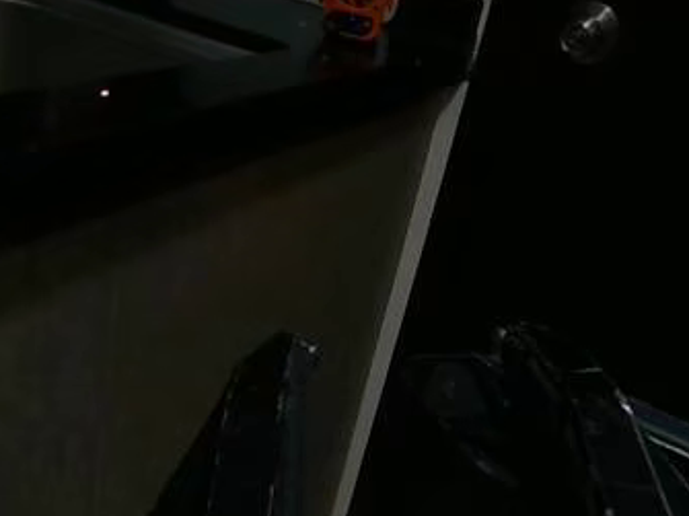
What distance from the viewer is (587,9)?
938 millimetres

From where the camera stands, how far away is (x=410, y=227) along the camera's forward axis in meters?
1.070

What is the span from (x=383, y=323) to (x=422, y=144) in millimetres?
262

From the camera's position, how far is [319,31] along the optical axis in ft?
2.779

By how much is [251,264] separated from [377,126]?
221mm

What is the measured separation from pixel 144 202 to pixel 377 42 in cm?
38.8

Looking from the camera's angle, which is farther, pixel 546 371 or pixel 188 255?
pixel 188 255

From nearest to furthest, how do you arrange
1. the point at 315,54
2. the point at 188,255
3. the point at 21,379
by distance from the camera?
the point at 21,379 → the point at 188,255 → the point at 315,54

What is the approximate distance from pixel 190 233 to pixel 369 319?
48.8 cm

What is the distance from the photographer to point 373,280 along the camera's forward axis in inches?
40.23

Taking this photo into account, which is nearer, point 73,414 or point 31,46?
point 73,414

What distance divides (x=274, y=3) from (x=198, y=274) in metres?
0.434

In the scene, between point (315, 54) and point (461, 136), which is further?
point (461, 136)

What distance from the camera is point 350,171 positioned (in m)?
0.833

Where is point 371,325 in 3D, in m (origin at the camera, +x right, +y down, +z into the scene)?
(0.033, 0.086, 1.083)

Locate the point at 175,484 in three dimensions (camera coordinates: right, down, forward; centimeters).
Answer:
(-1.7, 2.2, 8.1)

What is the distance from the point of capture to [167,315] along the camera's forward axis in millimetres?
628

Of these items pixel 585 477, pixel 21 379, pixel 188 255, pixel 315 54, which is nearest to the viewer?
pixel 585 477

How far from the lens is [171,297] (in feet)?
2.046

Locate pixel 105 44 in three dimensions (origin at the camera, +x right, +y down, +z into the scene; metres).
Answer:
(-0.241, -0.217, 0.832)

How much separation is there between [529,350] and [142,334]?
539 millimetres

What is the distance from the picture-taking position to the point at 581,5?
93.9 centimetres

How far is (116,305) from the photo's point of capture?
0.564m
